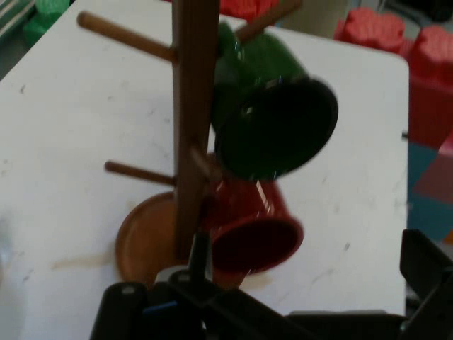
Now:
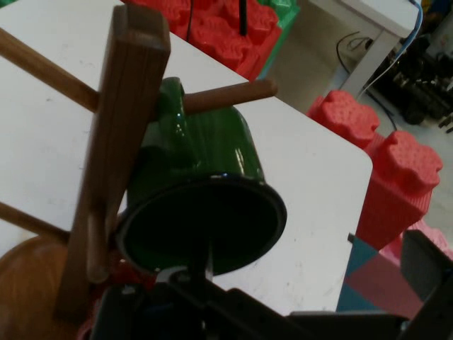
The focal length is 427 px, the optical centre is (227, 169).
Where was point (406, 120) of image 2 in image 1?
[434, 20]
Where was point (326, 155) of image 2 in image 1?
[361, 70]
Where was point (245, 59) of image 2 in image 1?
[259, 9]
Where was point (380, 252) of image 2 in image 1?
[440, 151]
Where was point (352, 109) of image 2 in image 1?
[374, 21]
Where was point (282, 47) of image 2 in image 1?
out of view
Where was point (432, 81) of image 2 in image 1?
out of view
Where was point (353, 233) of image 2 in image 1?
[406, 131]
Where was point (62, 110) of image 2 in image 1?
[122, 101]
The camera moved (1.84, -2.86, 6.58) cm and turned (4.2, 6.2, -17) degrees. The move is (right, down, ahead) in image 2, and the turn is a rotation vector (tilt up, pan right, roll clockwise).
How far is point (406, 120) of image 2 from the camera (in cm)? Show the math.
Match in image 1: (434, 20)
Lens distortion: small
Corrected for the turn = (434, 20) rotated by (-4.2, -6.2, 17) degrees = (404, 116)
Disparity in y = 116 - 120 = -4 px, too small to triangulate
Depth ≈ 185.6 cm
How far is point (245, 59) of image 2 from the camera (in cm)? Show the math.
Match in image 1: (259, 9)
Lens distortion: small
Corrected for the turn = (259, 9) rotated by (-4.2, -6.2, 17) degrees = (253, 53)
Disparity in x = 253 - 245 = 8 px, too small to triangulate
Depth ≈ 88.1 cm
